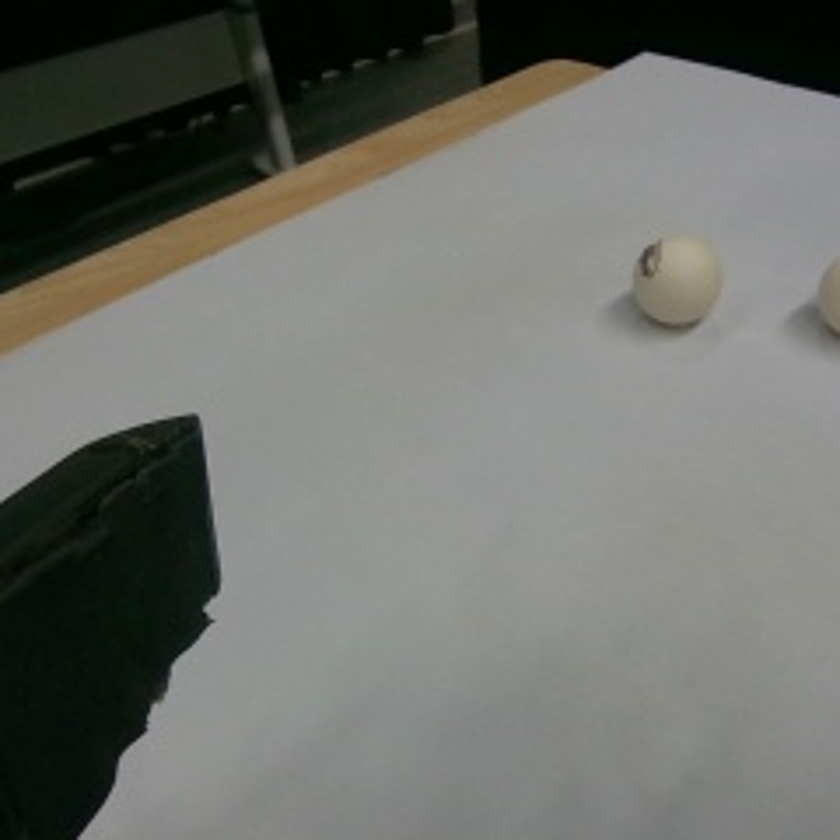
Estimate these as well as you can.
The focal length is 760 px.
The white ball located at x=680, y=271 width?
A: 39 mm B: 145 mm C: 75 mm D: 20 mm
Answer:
A
